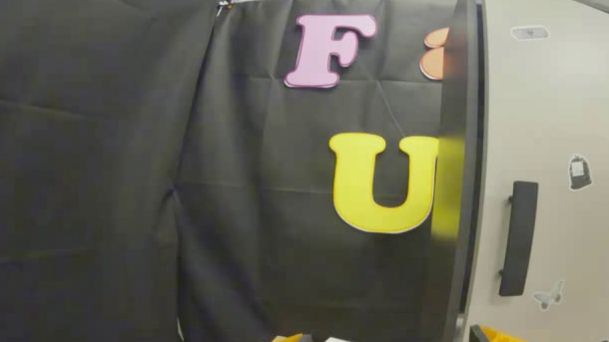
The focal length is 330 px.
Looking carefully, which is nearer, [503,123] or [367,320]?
[503,123]

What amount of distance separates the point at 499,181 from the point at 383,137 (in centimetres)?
58.8

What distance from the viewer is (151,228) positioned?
892 mm

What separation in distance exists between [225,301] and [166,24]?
42.17 inches

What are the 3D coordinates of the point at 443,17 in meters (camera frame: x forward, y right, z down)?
(0.926, 0.450, -0.629)

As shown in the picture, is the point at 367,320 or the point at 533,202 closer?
the point at 533,202

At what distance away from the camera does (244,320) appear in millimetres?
951

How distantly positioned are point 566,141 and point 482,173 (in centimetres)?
13.5

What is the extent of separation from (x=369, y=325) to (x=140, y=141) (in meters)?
0.936

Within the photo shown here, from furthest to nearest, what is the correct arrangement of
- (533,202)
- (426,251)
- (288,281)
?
(288,281), (426,251), (533,202)

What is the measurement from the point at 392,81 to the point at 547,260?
0.776 metres

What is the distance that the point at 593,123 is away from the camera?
29.9 centimetres

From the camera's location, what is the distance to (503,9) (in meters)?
0.352

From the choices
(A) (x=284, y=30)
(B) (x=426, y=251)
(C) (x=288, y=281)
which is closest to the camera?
(B) (x=426, y=251)

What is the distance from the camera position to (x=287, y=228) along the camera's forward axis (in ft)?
3.120

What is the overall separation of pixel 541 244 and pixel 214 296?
963 mm

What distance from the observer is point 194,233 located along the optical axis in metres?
0.989

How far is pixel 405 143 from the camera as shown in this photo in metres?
0.878

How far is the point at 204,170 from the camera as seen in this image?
1.008 meters

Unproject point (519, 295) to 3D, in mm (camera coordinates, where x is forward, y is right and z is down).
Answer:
(319, 273, 191)

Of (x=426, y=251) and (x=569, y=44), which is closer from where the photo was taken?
(x=569, y=44)

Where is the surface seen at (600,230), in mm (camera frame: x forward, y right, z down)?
(286, 394, 93)

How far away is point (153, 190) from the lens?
91.7cm
